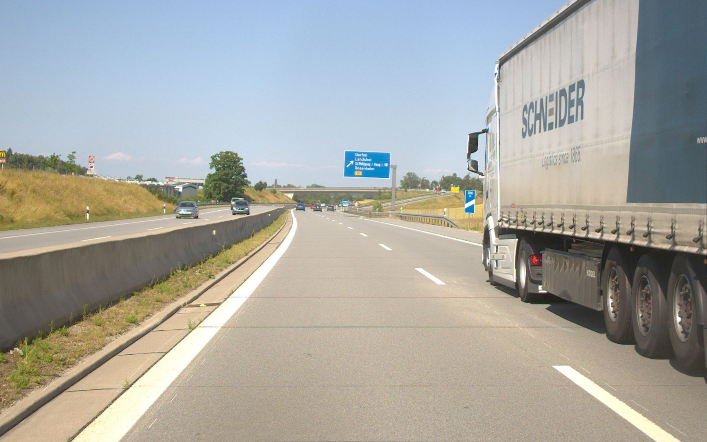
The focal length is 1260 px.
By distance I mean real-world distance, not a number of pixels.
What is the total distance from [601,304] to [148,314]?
5796 millimetres

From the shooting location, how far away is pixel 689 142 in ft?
36.1

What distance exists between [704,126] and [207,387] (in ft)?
15.3

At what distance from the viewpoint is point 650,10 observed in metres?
12.4

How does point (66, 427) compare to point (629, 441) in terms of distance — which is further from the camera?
point (66, 427)

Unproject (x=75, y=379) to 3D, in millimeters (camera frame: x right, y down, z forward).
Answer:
(-2348, 1382, 10749)

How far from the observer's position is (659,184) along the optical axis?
11915mm

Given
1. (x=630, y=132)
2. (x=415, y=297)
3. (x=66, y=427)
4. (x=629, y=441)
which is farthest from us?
(x=415, y=297)

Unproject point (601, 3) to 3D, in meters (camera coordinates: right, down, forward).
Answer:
(2.88, -2.42, 14.48)

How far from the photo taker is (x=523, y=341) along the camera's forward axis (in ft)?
45.9

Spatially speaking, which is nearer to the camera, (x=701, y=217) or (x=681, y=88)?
(x=701, y=217)

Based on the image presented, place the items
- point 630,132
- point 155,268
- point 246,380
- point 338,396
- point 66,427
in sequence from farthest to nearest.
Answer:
1. point 155,268
2. point 630,132
3. point 246,380
4. point 338,396
5. point 66,427

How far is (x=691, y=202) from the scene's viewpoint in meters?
10.8

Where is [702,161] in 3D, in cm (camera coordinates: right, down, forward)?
(293, -45, 1054)

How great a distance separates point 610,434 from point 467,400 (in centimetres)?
170

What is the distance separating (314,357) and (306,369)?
90 centimetres

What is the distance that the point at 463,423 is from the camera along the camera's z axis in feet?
29.0

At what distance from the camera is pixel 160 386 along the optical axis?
10.5 metres

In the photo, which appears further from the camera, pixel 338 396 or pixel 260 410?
pixel 338 396

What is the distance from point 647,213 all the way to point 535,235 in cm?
898

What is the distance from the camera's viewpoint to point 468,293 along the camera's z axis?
2111cm

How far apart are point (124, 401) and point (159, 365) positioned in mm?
2200

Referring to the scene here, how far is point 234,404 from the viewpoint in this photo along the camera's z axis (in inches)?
377
